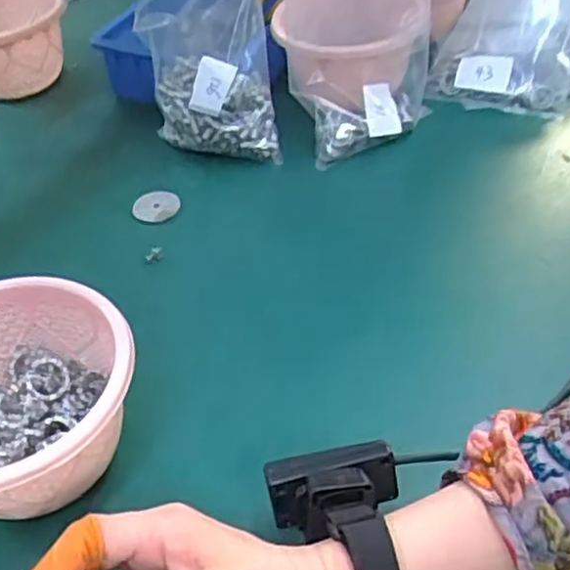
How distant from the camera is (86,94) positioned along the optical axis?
2.654 feet

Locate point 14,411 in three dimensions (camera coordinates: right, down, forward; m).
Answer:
(-0.164, 0.076, 0.422)

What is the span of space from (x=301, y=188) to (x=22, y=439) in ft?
1.162

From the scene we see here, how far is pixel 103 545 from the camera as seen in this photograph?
0.300 m

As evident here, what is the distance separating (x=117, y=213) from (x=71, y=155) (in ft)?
0.410

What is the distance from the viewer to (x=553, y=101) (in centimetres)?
72.5

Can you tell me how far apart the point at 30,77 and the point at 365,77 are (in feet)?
1.258

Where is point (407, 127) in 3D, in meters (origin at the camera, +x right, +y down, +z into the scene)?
(0.120, -0.155, 0.702)

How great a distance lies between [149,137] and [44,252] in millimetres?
187

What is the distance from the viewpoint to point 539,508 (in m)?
0.332

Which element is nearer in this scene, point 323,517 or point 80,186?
point 323,517

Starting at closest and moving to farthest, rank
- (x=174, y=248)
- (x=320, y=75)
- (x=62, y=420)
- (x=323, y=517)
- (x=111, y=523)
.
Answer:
1. (x=111, y=523)
2. (x=323, y=517)
3. (x=62, y=420)
4. (x=174, y=248)
5. (x=320, y=75)

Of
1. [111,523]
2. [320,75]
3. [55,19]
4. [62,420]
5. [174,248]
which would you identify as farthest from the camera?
[55,19]

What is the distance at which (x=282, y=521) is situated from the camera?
38.6cm

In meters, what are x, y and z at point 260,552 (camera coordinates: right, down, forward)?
(-0.011, 0.120, 0.318)

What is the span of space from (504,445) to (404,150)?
40.4 cm

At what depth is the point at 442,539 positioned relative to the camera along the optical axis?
0.353 m

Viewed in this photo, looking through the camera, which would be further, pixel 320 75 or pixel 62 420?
pixel 320 75

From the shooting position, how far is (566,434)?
372 millimetres

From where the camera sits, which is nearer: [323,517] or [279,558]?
[279,558]

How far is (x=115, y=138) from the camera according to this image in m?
0.743

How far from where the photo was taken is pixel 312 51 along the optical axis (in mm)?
685

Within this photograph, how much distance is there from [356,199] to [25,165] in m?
0.345
